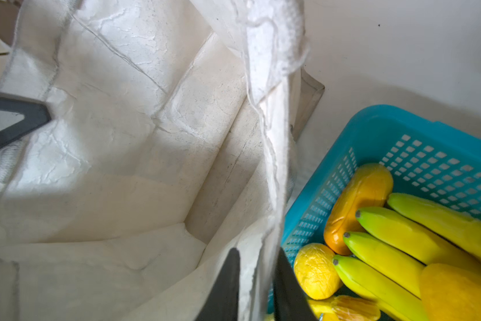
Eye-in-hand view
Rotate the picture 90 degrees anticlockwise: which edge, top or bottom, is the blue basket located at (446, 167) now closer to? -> top
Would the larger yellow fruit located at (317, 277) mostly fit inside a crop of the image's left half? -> no
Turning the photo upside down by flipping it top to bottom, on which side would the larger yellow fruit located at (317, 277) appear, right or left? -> right
